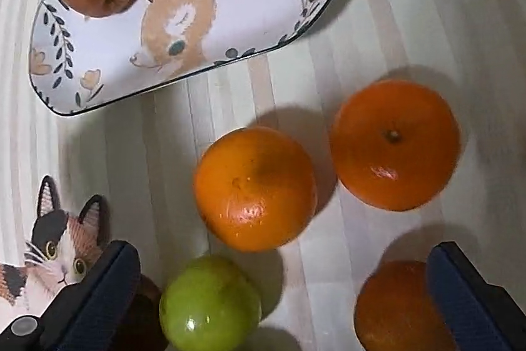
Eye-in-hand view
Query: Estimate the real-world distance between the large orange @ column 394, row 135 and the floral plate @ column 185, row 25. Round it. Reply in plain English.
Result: Measured in 3D, the distance from the large orange @ column 394, row 135 to the floral plate @ column 185, row 25 is 16 cm.
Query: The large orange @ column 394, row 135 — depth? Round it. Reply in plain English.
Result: The large orange @ column 394, row 135 is at a depth of 16 cm.
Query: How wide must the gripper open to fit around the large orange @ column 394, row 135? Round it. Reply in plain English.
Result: Width-wise, the large orange @ column 394, row 135 comes in at 6 cm.
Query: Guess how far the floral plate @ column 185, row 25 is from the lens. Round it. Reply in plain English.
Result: The camera sees the floral plate @ column 185, row 25 at a depth of 25 cm.
